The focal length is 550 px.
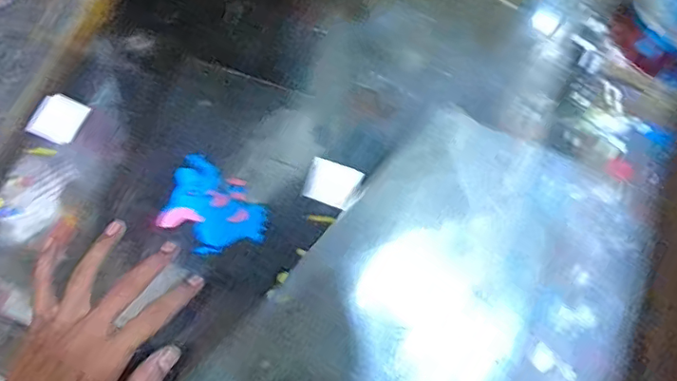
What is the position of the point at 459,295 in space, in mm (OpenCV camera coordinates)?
(100, 86, 471)

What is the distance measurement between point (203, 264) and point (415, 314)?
0.18 meters

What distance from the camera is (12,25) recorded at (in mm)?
530

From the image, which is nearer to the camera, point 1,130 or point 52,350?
point 52,350

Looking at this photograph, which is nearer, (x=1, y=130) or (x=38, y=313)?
(x=38, y=313)

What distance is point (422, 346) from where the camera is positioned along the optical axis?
470 mm

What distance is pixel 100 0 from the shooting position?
21.43 inches

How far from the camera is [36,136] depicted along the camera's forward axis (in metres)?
0.50

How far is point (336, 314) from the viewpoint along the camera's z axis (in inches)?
18.59

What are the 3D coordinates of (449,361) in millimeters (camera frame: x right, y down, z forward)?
(90, 139, 467)

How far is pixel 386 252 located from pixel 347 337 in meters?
0.08

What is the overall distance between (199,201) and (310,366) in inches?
6.68

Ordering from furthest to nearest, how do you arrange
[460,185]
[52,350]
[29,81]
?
[29,81] → [460,185] → [52,350]

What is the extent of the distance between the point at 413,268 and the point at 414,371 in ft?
0.27

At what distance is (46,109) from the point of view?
1.649ft

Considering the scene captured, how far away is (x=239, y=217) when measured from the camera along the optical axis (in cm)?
48.9

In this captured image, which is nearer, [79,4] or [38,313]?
[38,313]

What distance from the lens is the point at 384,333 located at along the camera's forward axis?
472mm

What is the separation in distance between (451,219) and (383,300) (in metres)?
0.09

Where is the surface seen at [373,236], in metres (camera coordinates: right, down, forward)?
(0.030, 0.038, 0.476)

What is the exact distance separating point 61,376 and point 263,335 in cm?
15.2

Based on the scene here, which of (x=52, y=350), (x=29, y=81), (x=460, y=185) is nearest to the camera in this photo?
(x=52, y=350)

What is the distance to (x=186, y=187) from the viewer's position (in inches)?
19.49
